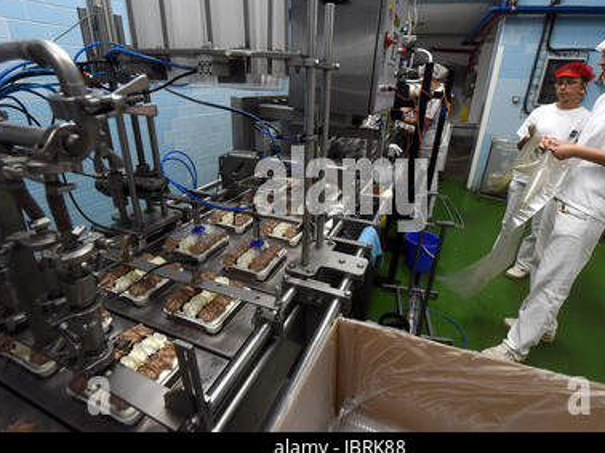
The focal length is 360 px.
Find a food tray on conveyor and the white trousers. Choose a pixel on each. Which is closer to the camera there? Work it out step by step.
Food tray on conveyor: at (204, 304), depth ≈ 100.3 cm
White trousers: at (554, 271), depth ≈ 159.5 cm
Depths: 100.3 < 159.5
Answer: food tray on conveyor
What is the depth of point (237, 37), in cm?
107.7
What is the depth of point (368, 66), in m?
1.43
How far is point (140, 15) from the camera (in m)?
1.10
